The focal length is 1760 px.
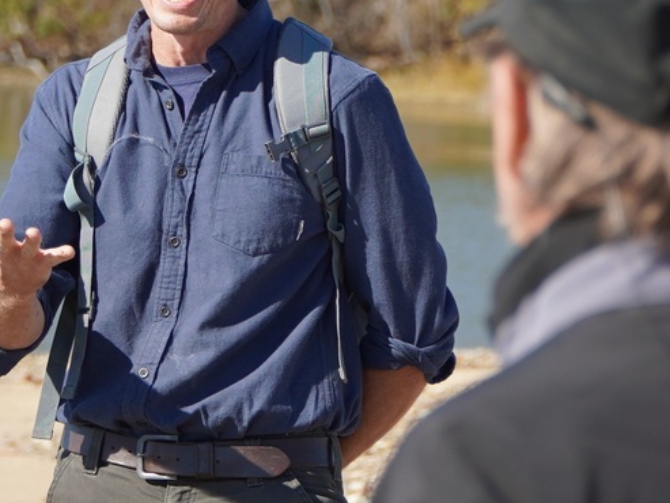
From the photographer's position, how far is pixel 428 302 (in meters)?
3.54

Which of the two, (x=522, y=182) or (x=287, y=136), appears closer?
(x=522, y=182)

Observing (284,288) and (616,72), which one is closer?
(616,72)

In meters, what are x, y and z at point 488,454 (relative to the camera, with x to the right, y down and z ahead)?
(0.13, 0.17, 1.45)

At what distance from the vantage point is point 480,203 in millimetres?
21810

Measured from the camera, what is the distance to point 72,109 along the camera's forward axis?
357 cm

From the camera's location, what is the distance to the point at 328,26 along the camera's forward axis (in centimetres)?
4459

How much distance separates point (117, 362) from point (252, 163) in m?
0.47

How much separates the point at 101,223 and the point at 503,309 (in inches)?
77.8

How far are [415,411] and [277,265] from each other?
18.6 ft

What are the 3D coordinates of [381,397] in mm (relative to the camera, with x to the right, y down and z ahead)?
(96, 302, 3639)

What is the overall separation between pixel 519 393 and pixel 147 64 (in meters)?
2.23

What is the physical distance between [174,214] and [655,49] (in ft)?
6.66

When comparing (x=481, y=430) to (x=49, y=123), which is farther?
(x=49, y=123)

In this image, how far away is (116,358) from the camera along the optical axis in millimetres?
3442

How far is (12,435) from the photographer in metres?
9.18

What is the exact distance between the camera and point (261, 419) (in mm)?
3366

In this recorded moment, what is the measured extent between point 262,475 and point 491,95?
1837mm

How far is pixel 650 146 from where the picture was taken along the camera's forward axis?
1.54 metres

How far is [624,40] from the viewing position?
4.99 ft

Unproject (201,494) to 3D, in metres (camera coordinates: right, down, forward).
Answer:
(-0.26, 0.47, 3.40)
